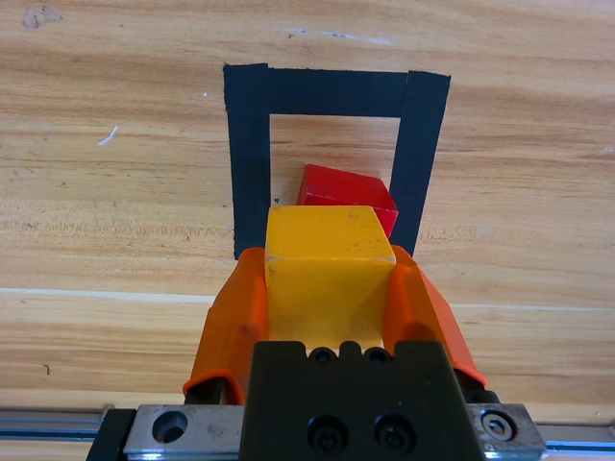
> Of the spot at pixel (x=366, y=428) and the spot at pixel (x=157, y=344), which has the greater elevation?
the spot at pixel (x=366, y=428)
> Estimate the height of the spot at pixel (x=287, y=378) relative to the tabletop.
about 133 mm
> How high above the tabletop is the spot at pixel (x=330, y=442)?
about 143 mm
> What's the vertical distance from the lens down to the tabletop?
about 184 mm
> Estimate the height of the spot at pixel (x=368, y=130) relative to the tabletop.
about 0 mm
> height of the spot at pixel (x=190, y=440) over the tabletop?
about 140 mm
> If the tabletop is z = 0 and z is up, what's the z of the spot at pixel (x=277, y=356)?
about 127 mm
